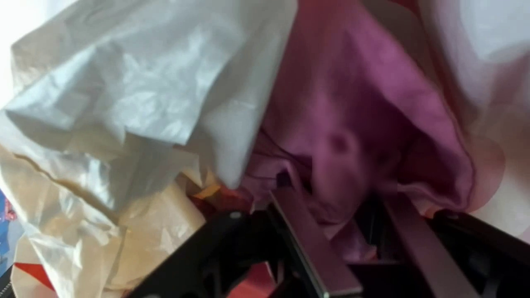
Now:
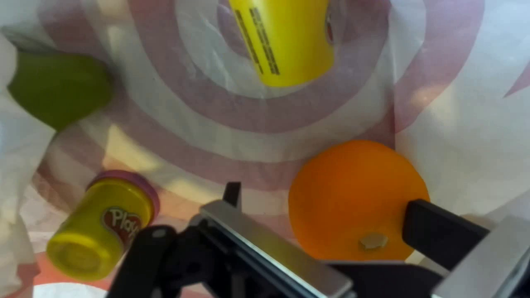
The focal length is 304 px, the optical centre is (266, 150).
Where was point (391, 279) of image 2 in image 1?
on the gripper
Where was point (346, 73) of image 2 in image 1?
hidden
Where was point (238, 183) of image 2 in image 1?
on the gripper
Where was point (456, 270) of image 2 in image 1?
on the gripper
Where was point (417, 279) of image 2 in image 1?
on the gripper
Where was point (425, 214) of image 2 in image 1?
on the gripper
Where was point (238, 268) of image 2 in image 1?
on the gripper
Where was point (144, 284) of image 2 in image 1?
on the gripper
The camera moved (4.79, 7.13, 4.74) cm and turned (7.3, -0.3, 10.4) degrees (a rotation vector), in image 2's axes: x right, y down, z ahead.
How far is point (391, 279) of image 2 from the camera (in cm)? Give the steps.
Match in image 1: it moves with the camera, so can't triangulate
Estimated depth ≈ 8.7 cm
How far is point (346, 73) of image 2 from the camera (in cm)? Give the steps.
Match in image 1: hidden, so can't triangulate
Estimated depth ≈ 16.6 cm
